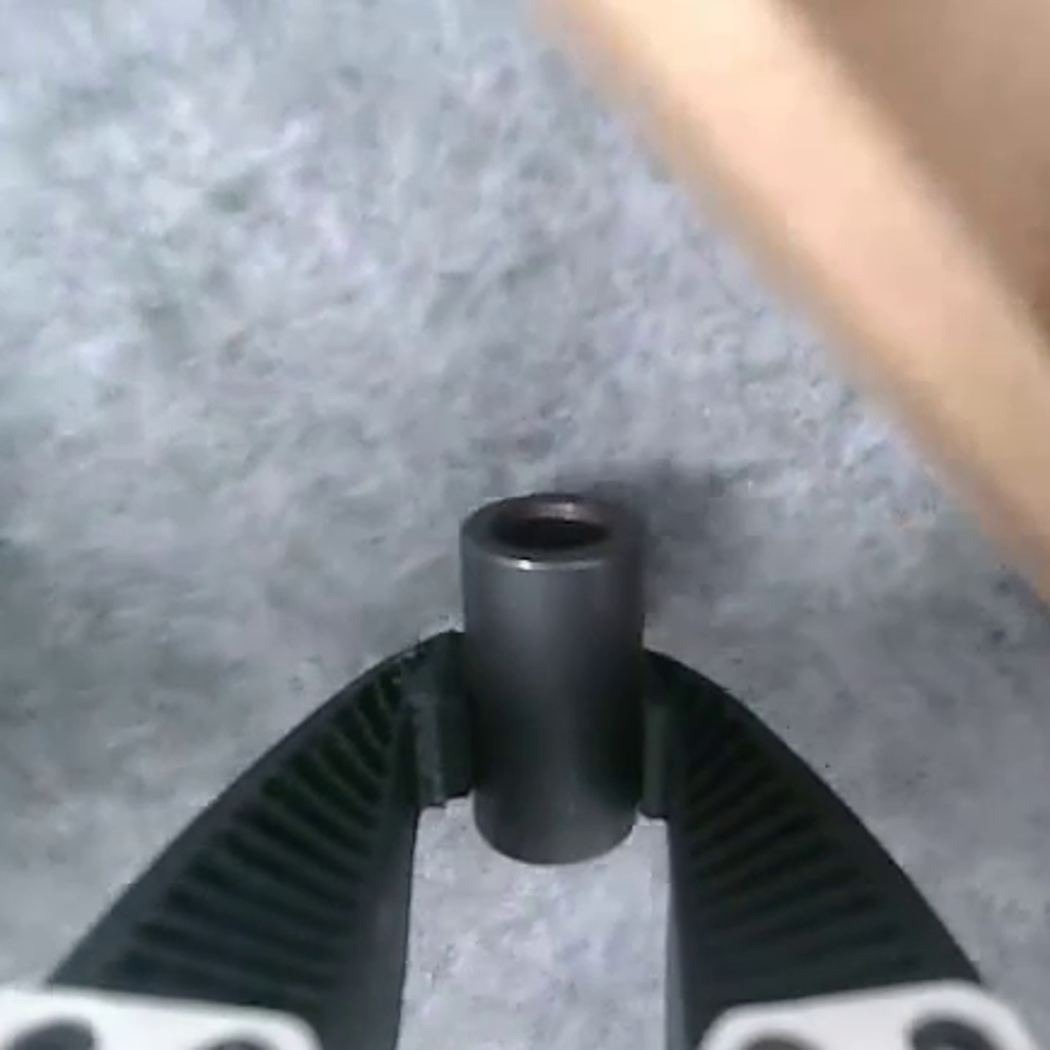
Operator: Estimate how far from the lens the dark sleeve at pixel <553, 604> is.
(A) 10.3 centimetres (B) 5.0 centimetres
Robot: (A) 10.3 centimetres
Operator: Before I do anything, I need to know how wide the dark sleeve at pixel <553, 604> is.
Robot: 1.8 centimetres
Operator: The dark sleeve at pixel <553, 604>, length end to end?
(A) 6.4 centimetres (B) 4.0 centimetres (C) 10.2 centimetres
Robot: (B) 4.0 centimetres
